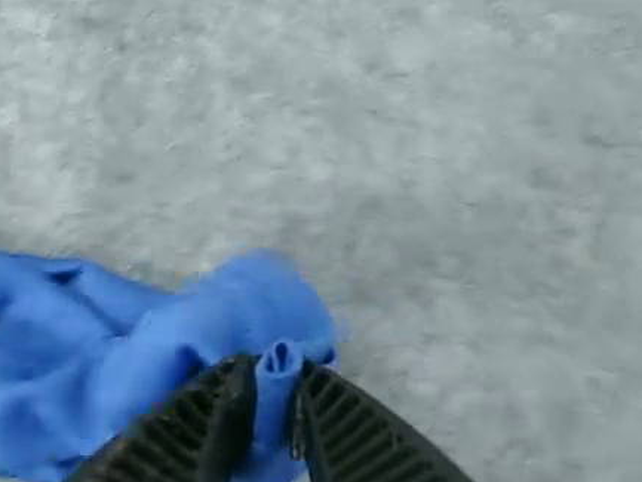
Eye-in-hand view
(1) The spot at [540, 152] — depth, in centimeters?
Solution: The depth is 26.1 centimeters.
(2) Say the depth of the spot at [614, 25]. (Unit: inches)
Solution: Maybe 10.8 inches.
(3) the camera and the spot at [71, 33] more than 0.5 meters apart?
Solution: No.
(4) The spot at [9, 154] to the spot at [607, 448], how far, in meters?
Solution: roughly 0.235 meters
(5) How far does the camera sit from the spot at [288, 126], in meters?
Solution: I'd estimate 0.242 meters.
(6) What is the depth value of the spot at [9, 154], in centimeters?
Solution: I'd estimate 22.2 centimeters.
